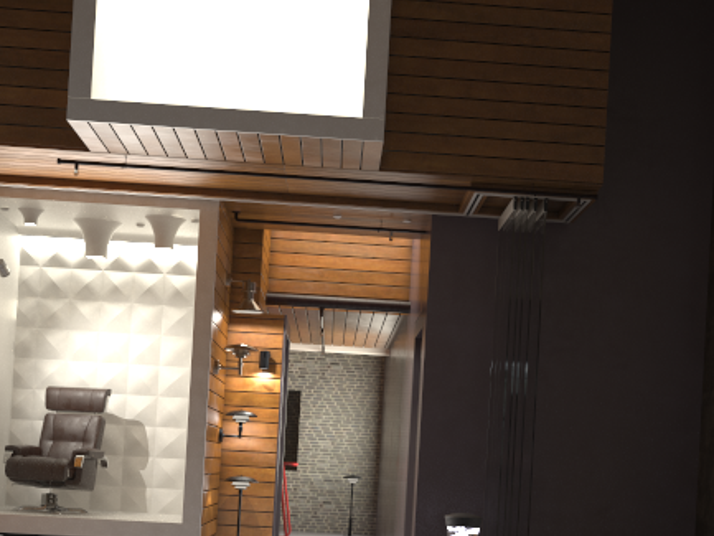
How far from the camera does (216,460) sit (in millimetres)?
12629

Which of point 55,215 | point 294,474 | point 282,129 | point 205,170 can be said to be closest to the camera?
point 282,129

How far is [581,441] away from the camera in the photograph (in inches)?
456

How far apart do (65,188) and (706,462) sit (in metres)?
5.43

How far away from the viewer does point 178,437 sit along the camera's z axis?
42.8 feet

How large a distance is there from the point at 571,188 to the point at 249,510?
14.5 ft

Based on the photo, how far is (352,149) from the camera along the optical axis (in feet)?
32.0

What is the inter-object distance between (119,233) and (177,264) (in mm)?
574

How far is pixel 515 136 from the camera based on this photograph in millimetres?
10462

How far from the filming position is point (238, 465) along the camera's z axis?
13.1m

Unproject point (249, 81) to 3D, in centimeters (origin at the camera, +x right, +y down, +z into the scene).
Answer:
(-80, -138, 1128)

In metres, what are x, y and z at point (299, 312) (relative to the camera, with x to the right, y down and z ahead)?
(-0.59, 0.46, 15.03)

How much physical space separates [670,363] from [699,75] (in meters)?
2.35

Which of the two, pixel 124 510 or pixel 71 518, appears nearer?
pixel 71 518

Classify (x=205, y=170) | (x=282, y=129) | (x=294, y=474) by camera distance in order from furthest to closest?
(x=294, y=474)
(x=205, y=170)
(x=282, y=129)

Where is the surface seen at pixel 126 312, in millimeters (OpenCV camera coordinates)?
(-2058, 406, 13186)

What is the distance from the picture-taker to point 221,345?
12.6 metres

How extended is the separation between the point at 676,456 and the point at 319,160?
3.86m

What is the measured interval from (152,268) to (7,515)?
287cm

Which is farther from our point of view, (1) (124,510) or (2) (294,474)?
(2) (294,474)

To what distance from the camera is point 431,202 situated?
11466mm

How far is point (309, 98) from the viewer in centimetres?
1127

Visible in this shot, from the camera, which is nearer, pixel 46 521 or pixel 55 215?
pixel 46 521
